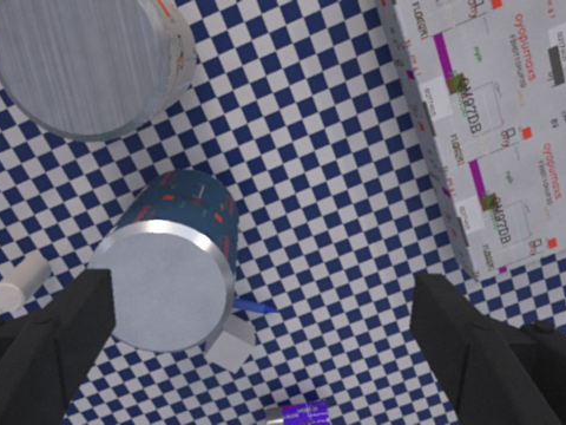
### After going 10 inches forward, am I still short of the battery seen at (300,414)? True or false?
False

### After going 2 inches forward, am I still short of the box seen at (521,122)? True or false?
True

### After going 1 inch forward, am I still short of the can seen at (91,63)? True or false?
True

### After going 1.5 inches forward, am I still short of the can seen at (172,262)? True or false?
True

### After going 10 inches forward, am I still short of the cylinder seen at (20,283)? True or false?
False

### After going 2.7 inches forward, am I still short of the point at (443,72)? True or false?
True

